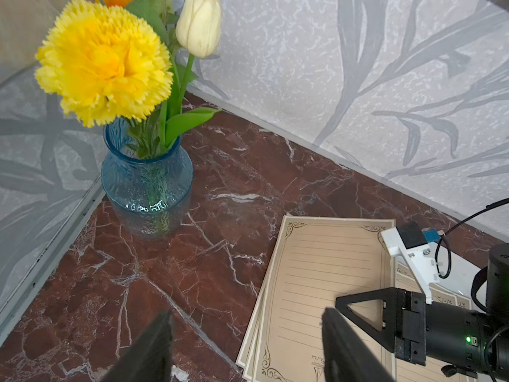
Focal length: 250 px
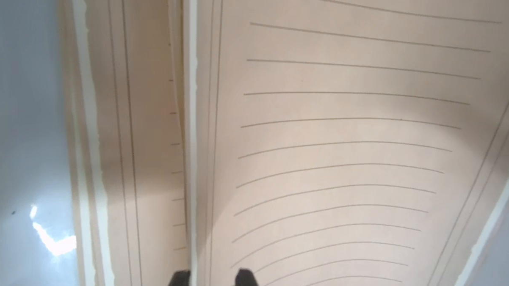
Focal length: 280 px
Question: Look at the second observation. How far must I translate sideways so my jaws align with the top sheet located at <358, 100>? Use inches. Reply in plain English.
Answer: 2.5 inches right, roughly.

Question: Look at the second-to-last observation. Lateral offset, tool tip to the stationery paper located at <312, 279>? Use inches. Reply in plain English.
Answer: It comes to 4.1 inches right.

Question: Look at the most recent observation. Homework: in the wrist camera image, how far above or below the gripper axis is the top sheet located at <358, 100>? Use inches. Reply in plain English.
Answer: Looks like 1.6 inches up.

